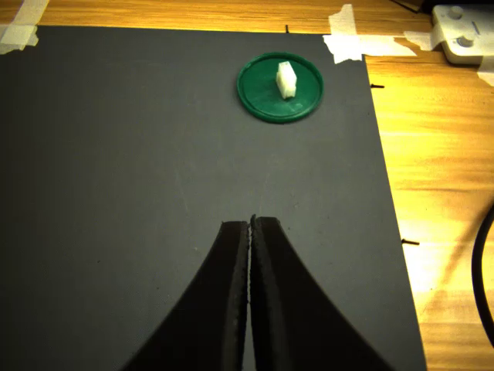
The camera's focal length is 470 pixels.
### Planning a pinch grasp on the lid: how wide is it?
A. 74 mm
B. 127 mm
A

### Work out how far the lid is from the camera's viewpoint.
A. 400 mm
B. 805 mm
A

